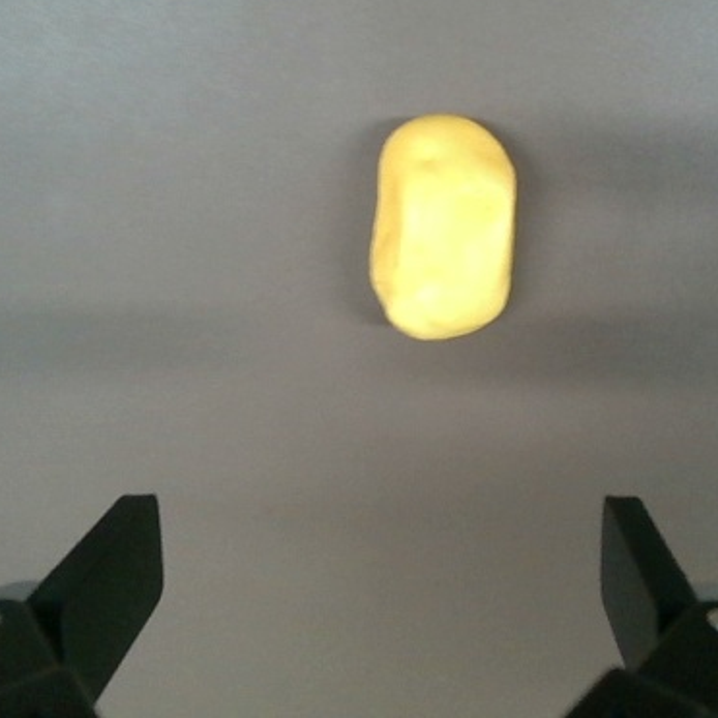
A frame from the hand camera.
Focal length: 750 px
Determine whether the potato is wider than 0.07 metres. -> No.
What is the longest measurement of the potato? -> 0.088 metres.
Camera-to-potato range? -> 0.283 metres.
